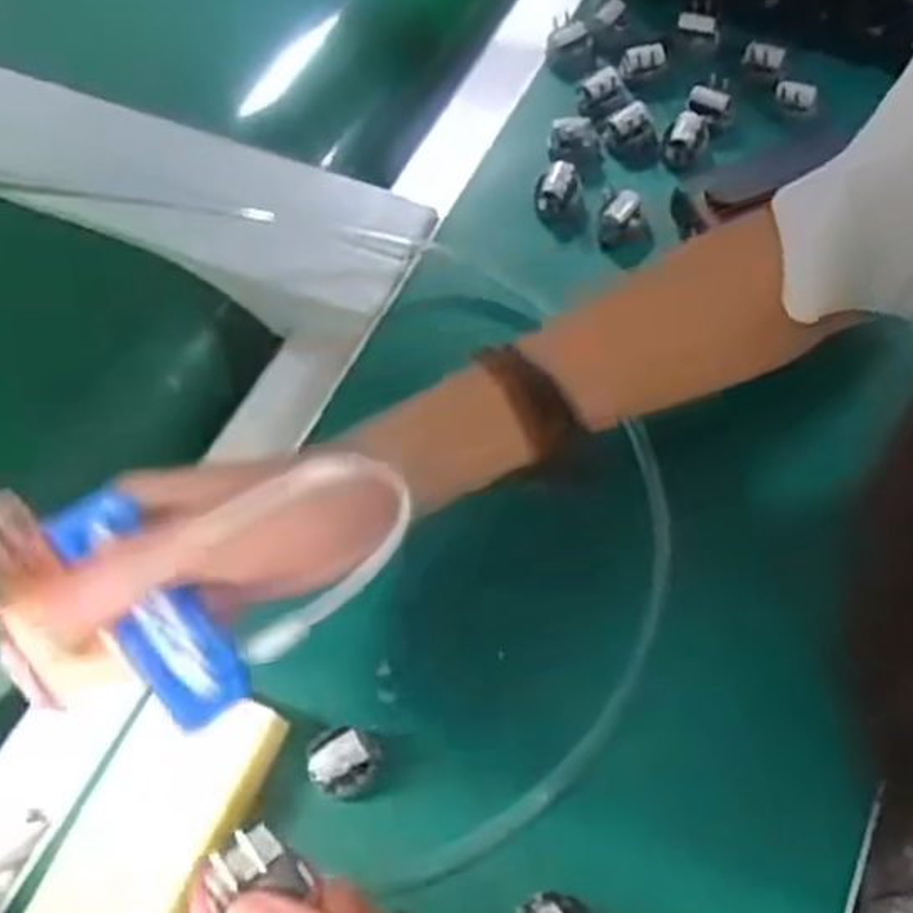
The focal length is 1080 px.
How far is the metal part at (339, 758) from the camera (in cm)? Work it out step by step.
Edge pixels: (306, 762), (381, 762)
Actual span ≈ 3.0 cm
Apparent span = 381 − 306 = 75 px
Depth = focal length × actual span ÷ apparent span = 1080 × 3.0 ÷ 75 = 43.2 cm
